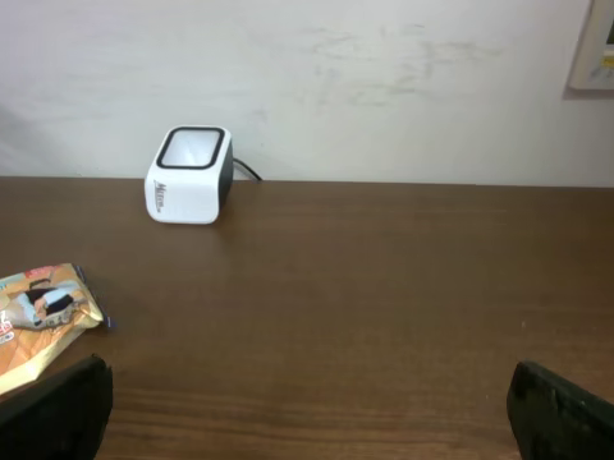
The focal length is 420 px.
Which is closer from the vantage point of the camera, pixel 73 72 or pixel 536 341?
pixel 536 341

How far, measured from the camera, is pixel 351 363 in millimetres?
319

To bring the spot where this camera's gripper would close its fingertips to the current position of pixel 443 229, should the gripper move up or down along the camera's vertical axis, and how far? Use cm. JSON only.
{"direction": "up", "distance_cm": 3.5}

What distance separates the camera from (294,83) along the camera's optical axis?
572mm

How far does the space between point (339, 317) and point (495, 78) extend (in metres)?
0.414

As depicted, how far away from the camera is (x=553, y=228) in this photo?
0.509 m

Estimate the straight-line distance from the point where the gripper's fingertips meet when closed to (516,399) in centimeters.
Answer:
4.7

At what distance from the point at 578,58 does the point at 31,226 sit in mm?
737

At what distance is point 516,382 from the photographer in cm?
9.2

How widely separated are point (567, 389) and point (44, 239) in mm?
537

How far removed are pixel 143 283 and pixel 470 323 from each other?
1.010 feet

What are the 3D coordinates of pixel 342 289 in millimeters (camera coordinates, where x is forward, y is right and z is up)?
(401, 34, -57)

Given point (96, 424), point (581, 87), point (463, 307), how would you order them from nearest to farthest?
point (96, 424) → point (463, 307) → point (581, 87)

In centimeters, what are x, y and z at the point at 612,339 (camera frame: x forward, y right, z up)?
(34.3, 25.5, -9.1)

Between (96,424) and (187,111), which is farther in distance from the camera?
(187,111)

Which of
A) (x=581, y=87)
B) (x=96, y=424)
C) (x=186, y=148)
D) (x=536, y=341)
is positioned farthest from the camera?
(x=581, y=87)

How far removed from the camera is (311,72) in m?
0.564

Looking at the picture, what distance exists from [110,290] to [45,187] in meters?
0.319

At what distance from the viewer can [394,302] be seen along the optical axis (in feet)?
1.260

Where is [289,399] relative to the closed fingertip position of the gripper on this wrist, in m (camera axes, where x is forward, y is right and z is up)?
(0.196, -0.012, -0.084)

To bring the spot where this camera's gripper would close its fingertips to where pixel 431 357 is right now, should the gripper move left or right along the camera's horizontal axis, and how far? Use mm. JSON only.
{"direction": "right", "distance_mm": 98}

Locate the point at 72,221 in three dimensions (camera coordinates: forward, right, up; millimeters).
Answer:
(518, -294, 10)

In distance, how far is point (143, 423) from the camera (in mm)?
273

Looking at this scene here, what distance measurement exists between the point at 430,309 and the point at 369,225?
16.3cm

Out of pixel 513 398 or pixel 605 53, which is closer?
pixel 513 398

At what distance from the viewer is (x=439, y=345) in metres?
0.336

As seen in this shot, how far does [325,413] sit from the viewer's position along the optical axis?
0.280 meters
